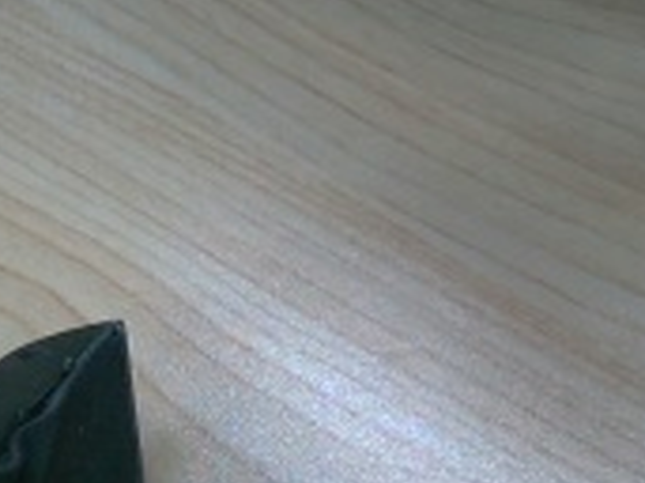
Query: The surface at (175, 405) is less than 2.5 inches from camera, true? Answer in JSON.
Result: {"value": false}
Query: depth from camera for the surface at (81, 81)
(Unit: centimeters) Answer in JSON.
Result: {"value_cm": 13.8}
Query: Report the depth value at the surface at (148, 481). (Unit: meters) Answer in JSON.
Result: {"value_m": 0.101}
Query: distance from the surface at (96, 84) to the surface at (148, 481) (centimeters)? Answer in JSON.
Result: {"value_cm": 6.6}
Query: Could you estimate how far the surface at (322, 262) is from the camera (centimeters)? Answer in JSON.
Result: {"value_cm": 11.4}
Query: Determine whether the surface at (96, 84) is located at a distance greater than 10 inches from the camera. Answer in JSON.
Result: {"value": false}
